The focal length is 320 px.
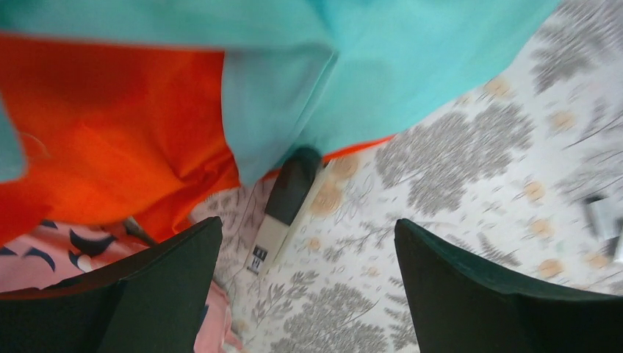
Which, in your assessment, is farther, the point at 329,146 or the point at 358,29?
the point at 329,146

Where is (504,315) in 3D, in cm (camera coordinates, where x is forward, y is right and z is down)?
(6.4, 3.9, 2.7)

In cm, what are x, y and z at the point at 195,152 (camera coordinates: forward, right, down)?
(26.5, -9.9, -2.3)

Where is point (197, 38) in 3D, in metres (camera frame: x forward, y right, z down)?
(0.151, -0.055, -0.068)

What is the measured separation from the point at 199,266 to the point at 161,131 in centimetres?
17.8

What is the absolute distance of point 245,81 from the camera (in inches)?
8.91

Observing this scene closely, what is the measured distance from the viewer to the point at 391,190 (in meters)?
0.298

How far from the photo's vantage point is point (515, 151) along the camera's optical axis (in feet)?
0.878

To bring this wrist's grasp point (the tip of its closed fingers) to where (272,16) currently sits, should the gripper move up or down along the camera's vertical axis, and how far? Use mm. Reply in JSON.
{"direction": "up", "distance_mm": 109}

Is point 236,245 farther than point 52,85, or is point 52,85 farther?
point 236,245

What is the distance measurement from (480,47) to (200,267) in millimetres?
236

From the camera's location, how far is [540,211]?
277 millimetres

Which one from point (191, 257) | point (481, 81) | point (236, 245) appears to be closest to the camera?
point (191, 257)

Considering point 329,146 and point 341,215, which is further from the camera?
point 341,215

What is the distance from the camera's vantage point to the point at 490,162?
0.898ft

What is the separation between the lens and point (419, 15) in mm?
204

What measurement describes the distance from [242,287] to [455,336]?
312 mm

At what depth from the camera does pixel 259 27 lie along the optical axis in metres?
0.171

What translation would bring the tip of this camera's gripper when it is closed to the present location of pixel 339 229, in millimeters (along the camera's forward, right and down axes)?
(169, 29, 31)

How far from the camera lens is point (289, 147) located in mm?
258

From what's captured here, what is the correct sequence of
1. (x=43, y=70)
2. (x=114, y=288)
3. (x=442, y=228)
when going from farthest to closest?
(x=442, y=228), (x=43, y=70), (x=114, y=288)

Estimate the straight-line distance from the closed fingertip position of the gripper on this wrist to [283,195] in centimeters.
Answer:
10.2

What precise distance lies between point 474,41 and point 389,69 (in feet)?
0.214

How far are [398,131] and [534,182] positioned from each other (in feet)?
0.423

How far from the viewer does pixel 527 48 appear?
0.246 metres

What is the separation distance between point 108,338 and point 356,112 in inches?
8.67

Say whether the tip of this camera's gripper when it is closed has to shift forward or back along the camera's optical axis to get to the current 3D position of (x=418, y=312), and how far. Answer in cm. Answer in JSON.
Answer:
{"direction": "back", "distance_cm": 3.4}
